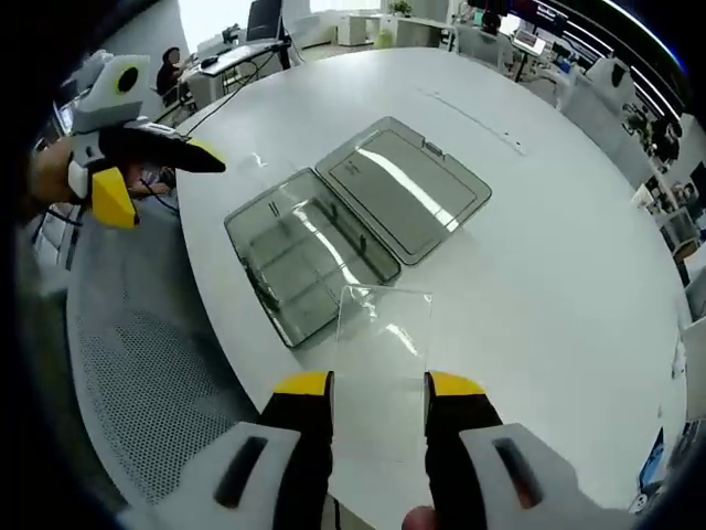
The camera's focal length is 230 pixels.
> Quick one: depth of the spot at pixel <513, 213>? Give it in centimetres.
Around 29 cm.
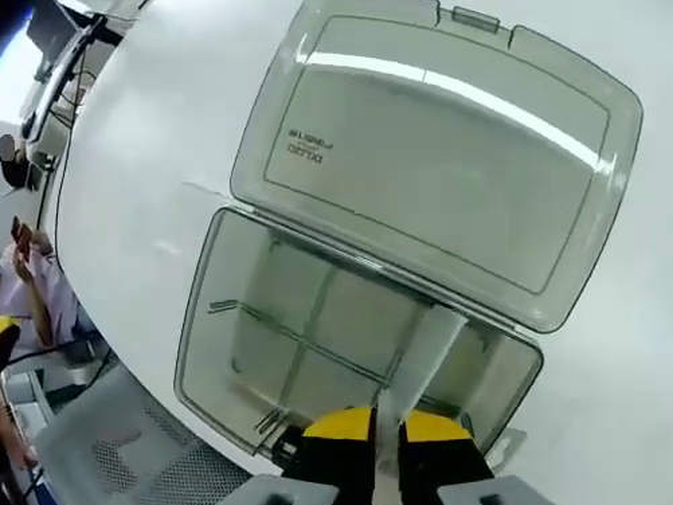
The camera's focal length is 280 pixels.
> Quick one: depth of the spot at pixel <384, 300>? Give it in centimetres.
Around 15 cm.
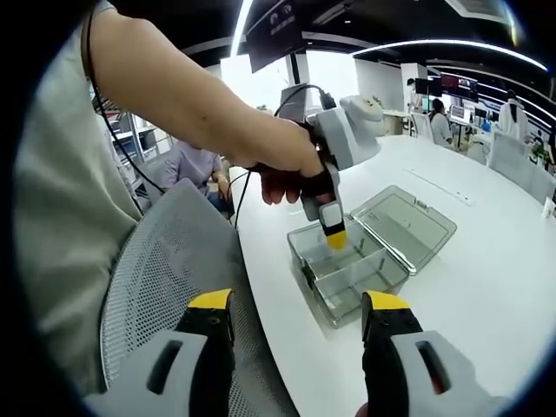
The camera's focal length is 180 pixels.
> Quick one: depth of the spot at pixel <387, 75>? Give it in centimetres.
Around 347 cm.
